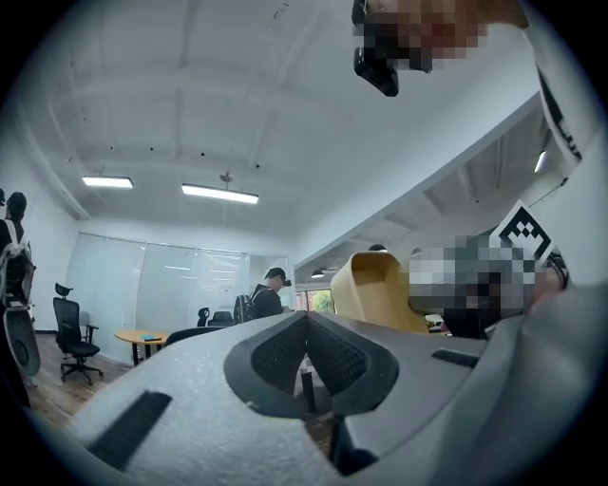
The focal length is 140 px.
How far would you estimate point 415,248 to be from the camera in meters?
5.452

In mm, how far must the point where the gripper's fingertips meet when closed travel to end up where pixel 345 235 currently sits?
2183

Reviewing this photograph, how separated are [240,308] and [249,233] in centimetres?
237.2

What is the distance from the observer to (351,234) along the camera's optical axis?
2.170 m

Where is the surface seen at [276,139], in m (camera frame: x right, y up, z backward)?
(-0.469, 1.726, -2.097)

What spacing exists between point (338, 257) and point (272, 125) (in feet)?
18.883

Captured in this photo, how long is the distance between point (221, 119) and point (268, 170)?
1.266m

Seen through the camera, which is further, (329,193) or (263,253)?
(263,253)

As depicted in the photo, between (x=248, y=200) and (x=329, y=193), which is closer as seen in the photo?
(x=248, y=200)

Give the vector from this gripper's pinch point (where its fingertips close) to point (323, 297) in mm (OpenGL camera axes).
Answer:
(927, -2786, -6740)

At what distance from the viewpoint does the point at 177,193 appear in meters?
2.409

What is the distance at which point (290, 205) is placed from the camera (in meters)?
3.519

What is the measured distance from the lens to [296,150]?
234.1cm

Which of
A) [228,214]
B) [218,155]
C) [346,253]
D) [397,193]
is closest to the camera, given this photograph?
[397,193]

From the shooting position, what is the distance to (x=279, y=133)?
2010 mm

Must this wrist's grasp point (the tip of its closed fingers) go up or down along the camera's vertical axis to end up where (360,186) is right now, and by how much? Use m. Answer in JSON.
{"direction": "up", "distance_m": 0.847}

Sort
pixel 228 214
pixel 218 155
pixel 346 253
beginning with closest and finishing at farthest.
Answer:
pixel 218 155 < pixel 228 214 < pixel 346 253

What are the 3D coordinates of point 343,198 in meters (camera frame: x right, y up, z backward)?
(0.625, 0.684, -2.222)

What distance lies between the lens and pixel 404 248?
5866 mm

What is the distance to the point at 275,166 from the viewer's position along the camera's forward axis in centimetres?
260.2

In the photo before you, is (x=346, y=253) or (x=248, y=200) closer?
(x=248, y=200)

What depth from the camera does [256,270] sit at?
9.975 feet

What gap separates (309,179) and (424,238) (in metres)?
5.641

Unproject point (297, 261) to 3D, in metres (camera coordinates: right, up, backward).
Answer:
(-0.164, -0.485, -3.342)

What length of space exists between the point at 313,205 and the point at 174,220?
9.918 ft

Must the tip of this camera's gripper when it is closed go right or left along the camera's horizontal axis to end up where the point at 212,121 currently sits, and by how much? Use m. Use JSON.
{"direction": "left", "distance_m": 1.425}

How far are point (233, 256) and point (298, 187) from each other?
204.1 cm
